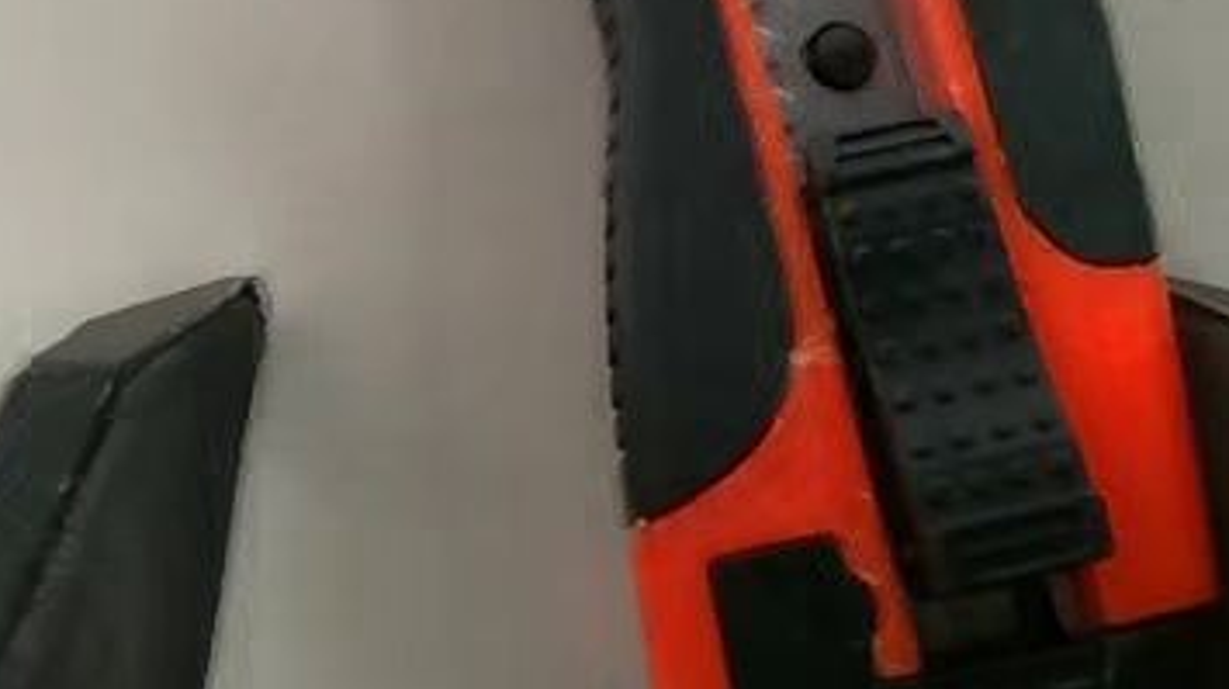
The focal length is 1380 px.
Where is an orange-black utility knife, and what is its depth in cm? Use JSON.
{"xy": [919, 548], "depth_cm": 8.1}
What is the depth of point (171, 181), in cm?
10.4
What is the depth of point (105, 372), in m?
0.078
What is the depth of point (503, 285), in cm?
10.0
